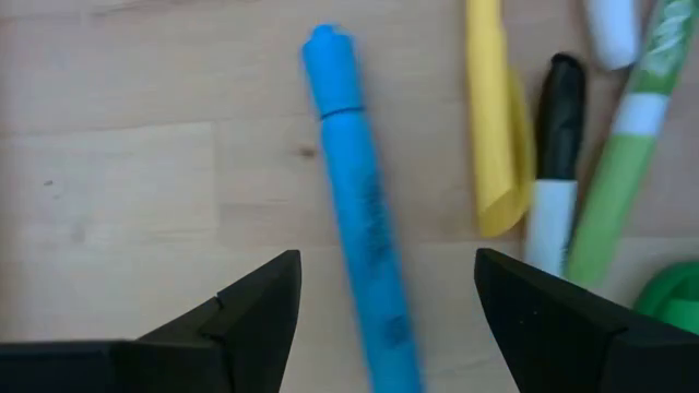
If the camera rolled a half turn around its lens axis, which side of the image would the light green marker at pixel (639,120) be on, right or left?
(A) left
(B) right
A

Pick the item nearer the photo's left edge: the blue marker at pixel (372,260) or the light green marker at pixel (639,120)?
(A) the light green marker
(B) the blue marker
B

